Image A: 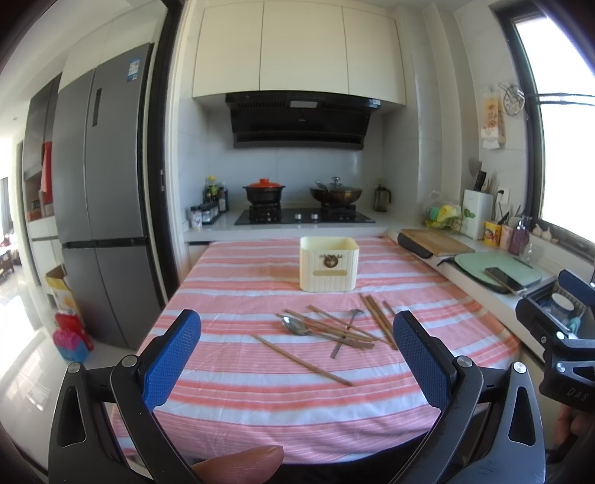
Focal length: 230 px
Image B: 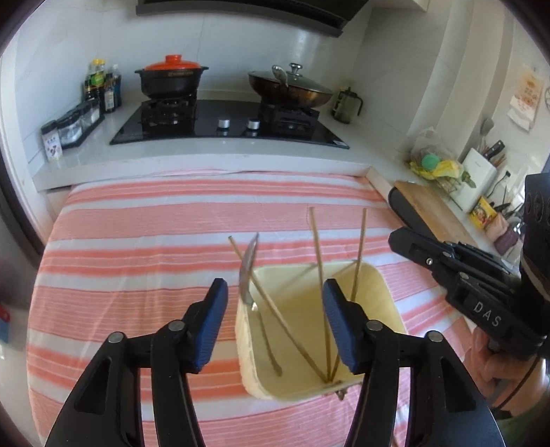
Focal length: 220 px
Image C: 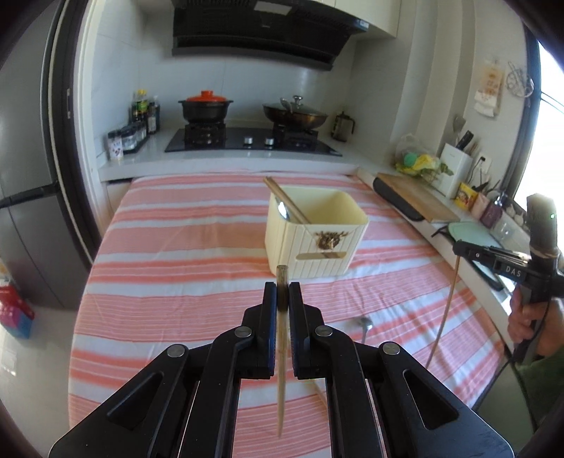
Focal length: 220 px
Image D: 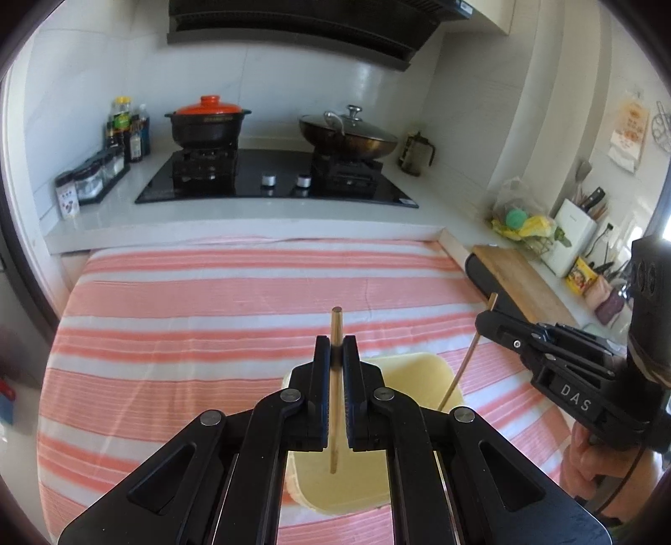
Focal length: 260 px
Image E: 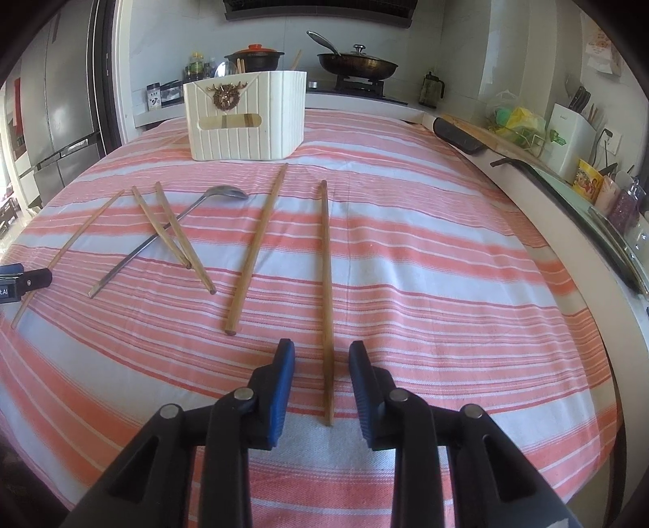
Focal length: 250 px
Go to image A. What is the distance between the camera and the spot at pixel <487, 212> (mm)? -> 884
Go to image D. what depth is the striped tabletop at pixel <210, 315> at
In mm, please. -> 358
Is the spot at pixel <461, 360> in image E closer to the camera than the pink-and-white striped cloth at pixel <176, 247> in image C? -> Yes.
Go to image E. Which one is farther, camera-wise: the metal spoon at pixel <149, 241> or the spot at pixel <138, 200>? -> spot at pixel <138, 200>
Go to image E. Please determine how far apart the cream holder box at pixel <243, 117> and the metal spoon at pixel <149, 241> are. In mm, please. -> 199
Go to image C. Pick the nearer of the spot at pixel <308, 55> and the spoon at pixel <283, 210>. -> spoon at pixel <283, 210>
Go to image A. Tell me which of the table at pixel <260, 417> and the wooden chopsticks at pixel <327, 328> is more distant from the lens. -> wooden chopsticks
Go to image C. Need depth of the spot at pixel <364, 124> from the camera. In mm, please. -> 1072
